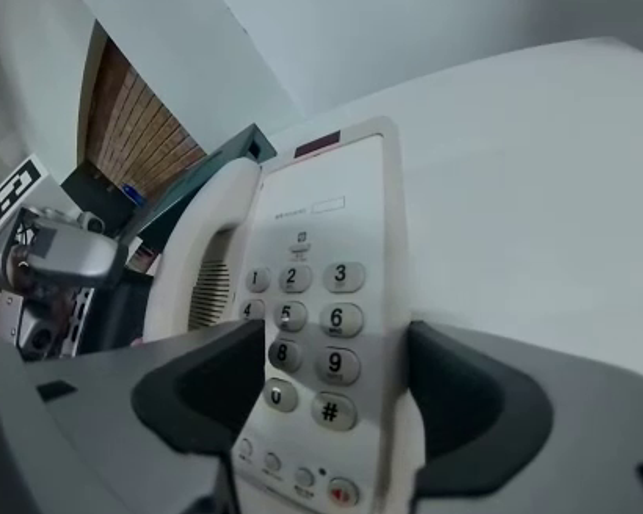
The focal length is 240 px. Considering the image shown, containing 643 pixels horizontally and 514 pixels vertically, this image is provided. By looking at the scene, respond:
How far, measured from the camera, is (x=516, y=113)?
0.164 m

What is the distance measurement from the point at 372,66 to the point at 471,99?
0.698ft

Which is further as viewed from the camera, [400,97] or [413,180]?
[400,97]

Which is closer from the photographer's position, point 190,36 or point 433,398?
point 433,398

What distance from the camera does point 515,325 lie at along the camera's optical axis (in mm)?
109

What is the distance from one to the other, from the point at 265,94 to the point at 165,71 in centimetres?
28.3

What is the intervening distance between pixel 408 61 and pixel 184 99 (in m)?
0.535

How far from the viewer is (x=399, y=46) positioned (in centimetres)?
28.4

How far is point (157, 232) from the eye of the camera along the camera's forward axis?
12.86 inches

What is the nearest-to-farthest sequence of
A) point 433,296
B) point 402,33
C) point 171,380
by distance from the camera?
point 171,380 < point 433,296 < point 402,33

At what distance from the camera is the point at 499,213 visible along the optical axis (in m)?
0.141

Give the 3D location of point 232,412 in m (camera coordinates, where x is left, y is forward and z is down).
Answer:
(0.031, 0.079, 0.057)

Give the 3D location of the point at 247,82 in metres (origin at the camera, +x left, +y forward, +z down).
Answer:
(0.160, 0.396, -0.353)

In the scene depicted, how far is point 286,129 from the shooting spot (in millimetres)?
473

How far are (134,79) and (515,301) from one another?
132.3cm

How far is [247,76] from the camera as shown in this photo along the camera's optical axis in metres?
0.383

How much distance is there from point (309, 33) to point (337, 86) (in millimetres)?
113

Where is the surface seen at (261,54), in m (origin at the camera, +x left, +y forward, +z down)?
(0.120, 0.338, -0.374)

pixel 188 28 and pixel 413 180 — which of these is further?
pixel 188 28

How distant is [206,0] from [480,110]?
0.499m

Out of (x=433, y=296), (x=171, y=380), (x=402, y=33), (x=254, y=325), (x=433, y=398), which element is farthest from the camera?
(x=402, y=33)

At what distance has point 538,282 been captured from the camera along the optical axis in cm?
10.9

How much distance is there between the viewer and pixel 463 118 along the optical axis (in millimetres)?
203
